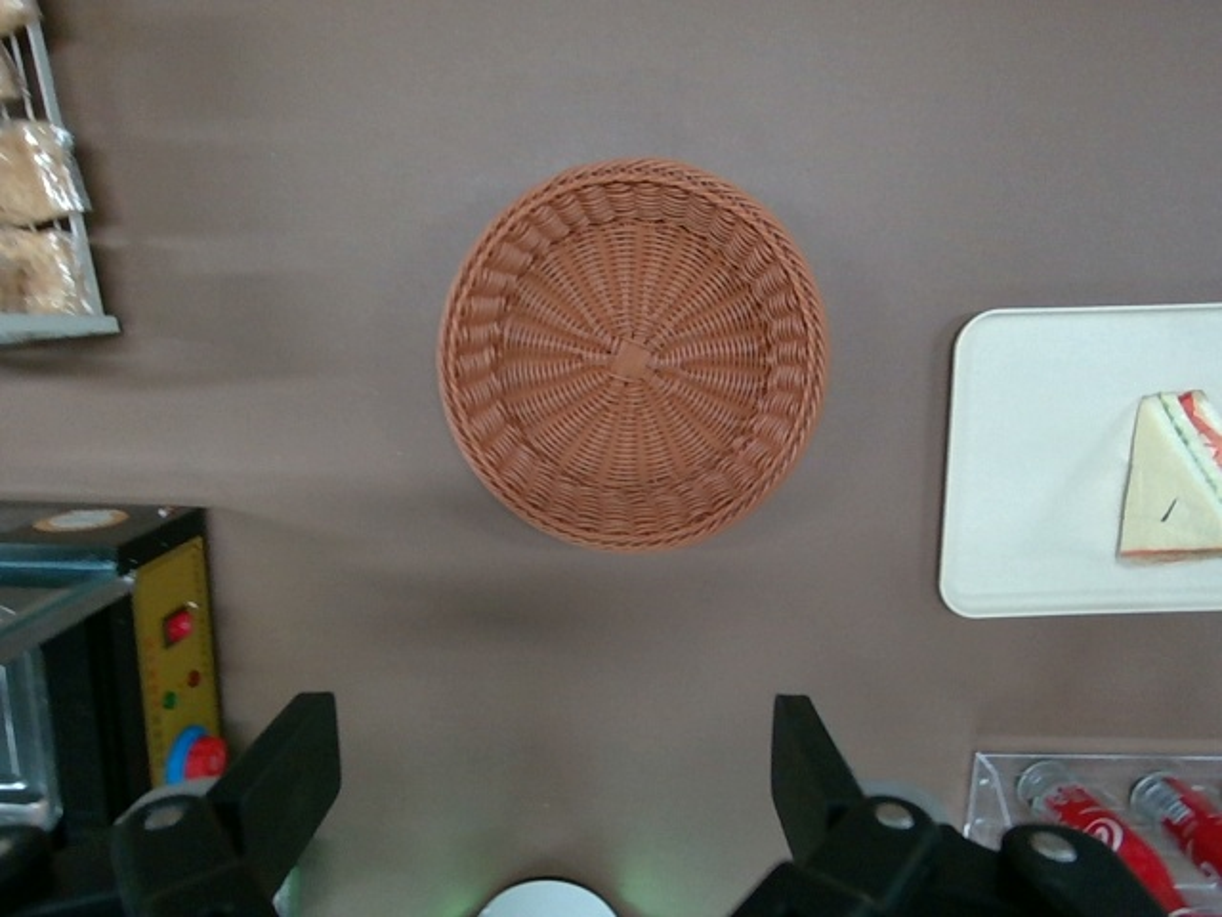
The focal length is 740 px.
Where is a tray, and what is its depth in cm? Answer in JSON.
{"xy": [1051, 383], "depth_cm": 61.6}
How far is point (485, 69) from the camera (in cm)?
56.9
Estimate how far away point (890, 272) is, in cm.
60.0
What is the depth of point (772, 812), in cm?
69.9
